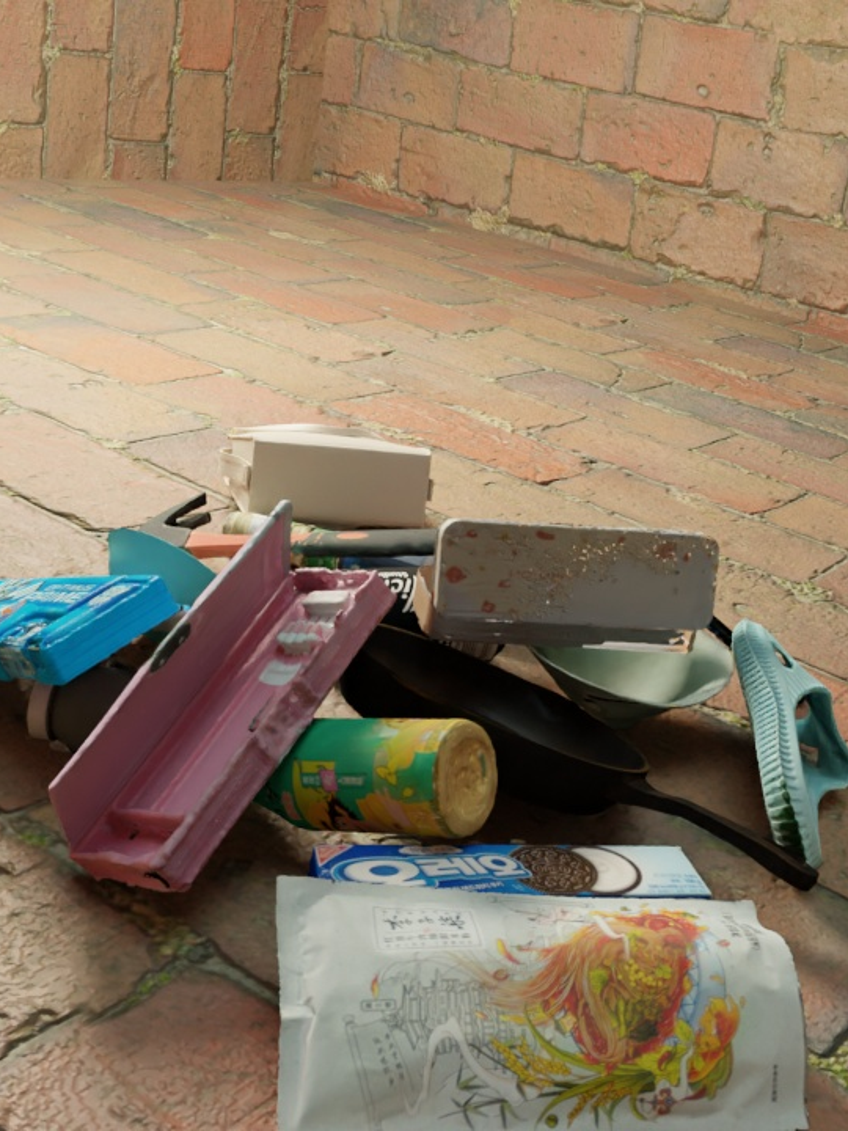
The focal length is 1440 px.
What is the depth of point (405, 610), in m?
1.101
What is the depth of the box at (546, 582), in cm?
108.2
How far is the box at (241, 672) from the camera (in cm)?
84.1
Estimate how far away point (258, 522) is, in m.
1.276
